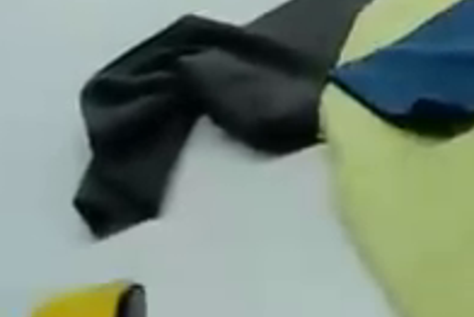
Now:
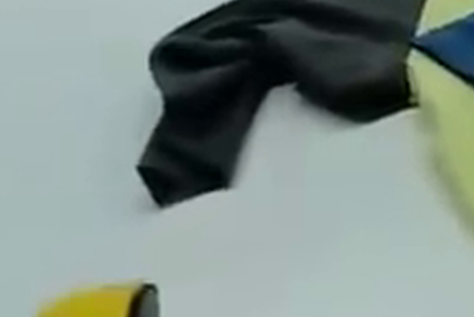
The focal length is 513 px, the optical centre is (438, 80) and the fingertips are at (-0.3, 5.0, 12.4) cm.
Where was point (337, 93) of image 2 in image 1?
[249, 128]
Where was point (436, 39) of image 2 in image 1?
[351, 72]
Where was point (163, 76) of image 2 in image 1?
[90, 111]
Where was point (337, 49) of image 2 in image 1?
[250, 84]
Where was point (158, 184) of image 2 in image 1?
[93, 216]
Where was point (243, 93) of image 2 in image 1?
[169, 125]
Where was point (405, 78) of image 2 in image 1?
[316, 114]
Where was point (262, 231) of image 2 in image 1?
[190, 262]
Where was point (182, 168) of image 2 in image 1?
[117, 199]
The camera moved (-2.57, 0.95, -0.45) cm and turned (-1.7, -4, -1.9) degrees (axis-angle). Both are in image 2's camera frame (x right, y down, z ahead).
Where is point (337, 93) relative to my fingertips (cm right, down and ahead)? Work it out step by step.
Same point in image 1: (249, 128)
Lens distortion: too large to triangulate
Estimated depth: about 26.9 cm
Right of the camera = (x - centre x) * depth / focal length = (337 - 438) * 26.9 / 513 = -5.3 cm
Down from the camera = (y - centre y) * depth / focal length = (93 - 80) * 26.9 / 513 = 0.7 cm
Offset = (right, down, depth) - fingertips = (-5.3, 0.7, 26.9) - (-0.3, 5.0, 12.4) = (-5.0, -4.3, 14.5) cm
Would the fingertips close on that exact spot? no
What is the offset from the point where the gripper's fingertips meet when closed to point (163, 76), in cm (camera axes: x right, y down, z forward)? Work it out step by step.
Same point in image 1: (90, 111)
Lens distortion: too large to triangulate
Estimated depth: about 25.4 cm
Right of the camera: about -15.2 cm
Down from the camera: about -0.2 cm
Offset = (right, down, depth) - fingertips = (-15.2, -0.2, 25.4) - (-0.3, 5.0, 12.4) = (-14.9, -5.2, 13.0) cm
Would the fingertips close on that exact spot? no
